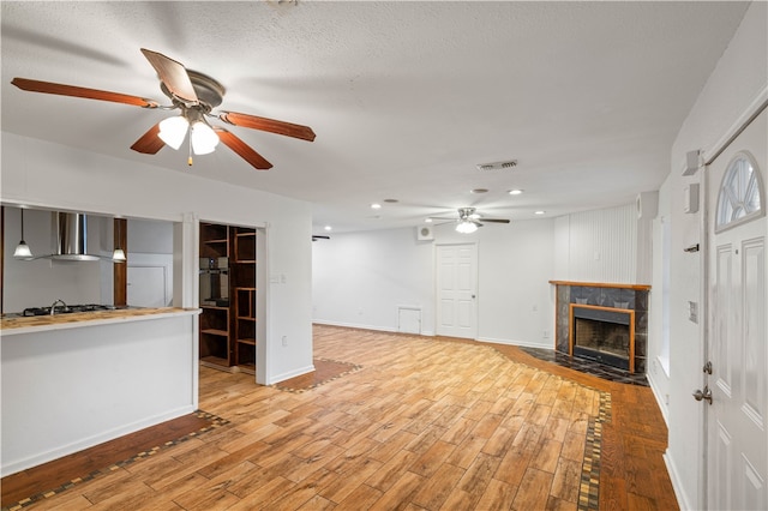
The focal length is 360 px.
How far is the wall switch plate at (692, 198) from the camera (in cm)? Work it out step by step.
Edge pixels: (691, 183), (691, 213)
Real span ≈ 16.4 cm
Apparent span = 213 - 183 = 30 px
Depth = focal length * real span / apparent span = 360 * 16.4 / 30 = 196.8 cm
